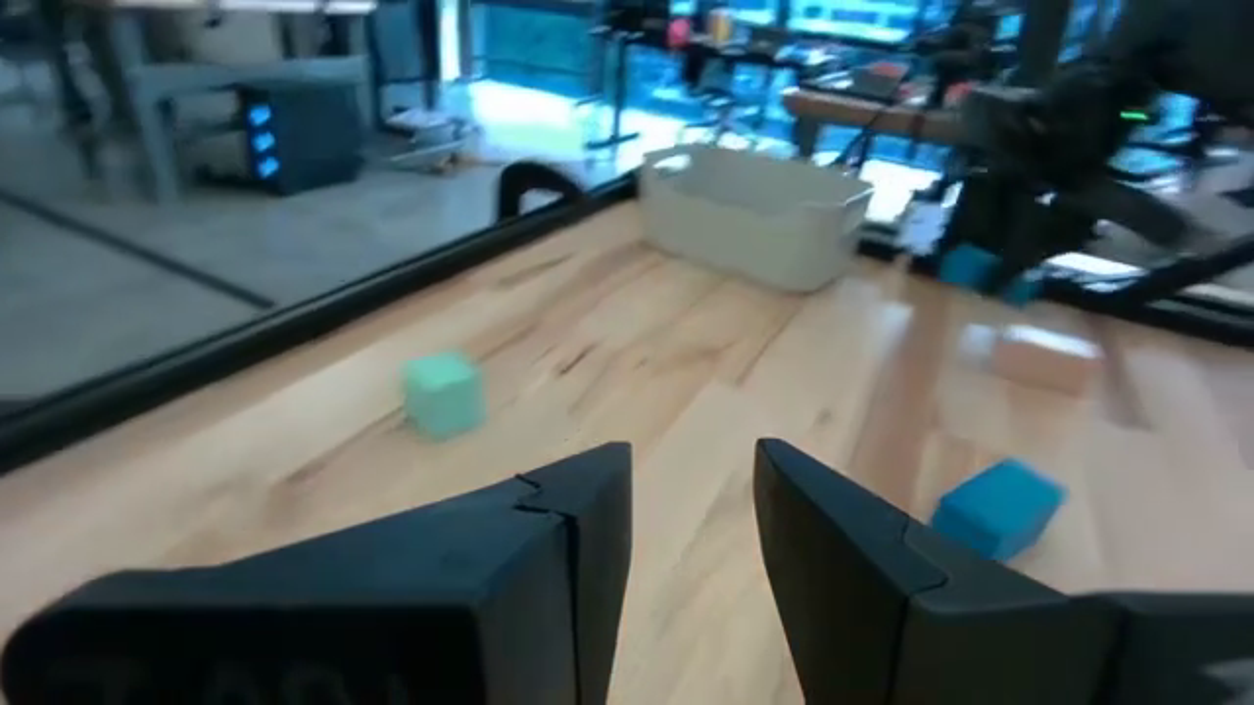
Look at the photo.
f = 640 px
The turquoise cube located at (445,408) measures 0.039 meters across.
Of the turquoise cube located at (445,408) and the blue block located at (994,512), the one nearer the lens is the blue block.
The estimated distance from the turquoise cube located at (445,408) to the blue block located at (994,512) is 0.261 meters.
